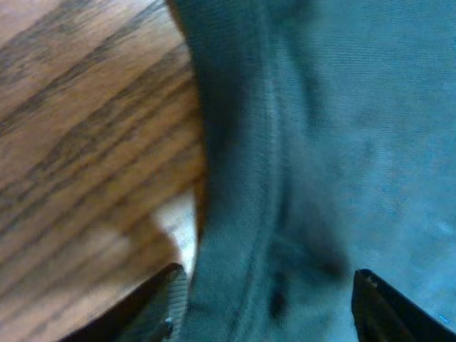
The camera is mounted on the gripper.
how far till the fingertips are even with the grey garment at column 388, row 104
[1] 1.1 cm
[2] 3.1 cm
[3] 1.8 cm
2
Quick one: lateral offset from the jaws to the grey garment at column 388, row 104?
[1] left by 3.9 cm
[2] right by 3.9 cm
2
